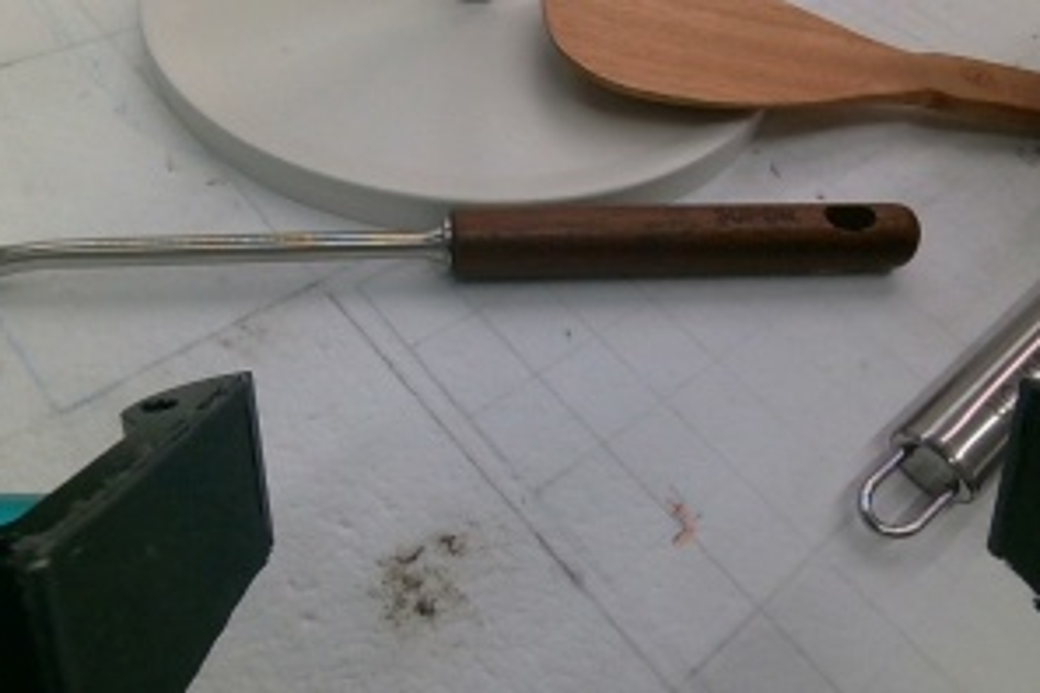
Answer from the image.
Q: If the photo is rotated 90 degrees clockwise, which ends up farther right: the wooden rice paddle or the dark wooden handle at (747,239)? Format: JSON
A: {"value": "the wooden rice paddle"}
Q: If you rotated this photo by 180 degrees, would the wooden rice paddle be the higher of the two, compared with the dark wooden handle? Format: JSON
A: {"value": "no"}
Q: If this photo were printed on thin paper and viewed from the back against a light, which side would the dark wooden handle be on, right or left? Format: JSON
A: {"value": "left"}
